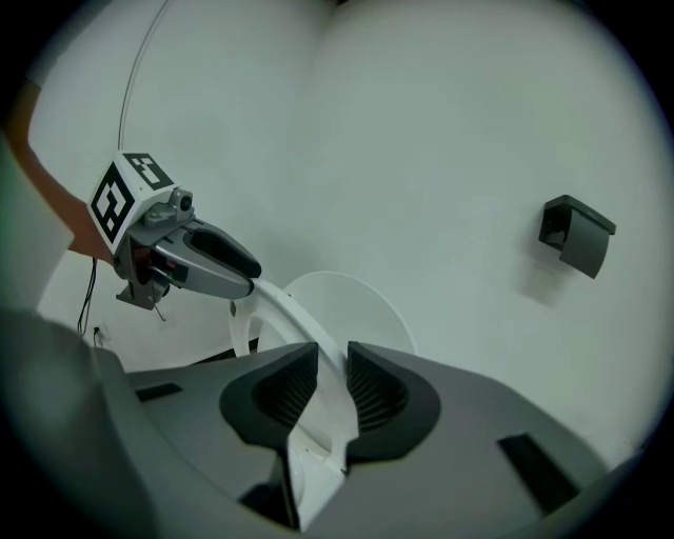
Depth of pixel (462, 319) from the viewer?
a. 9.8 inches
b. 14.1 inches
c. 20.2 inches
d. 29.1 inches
b.

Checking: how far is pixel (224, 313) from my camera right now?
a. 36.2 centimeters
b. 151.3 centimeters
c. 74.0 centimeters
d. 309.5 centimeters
c.

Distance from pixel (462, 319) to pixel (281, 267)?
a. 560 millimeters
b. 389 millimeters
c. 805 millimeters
c.

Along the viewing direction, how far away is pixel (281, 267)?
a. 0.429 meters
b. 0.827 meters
b.

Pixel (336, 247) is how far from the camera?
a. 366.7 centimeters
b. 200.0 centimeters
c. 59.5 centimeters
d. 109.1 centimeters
c.

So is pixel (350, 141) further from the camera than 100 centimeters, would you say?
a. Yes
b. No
b.

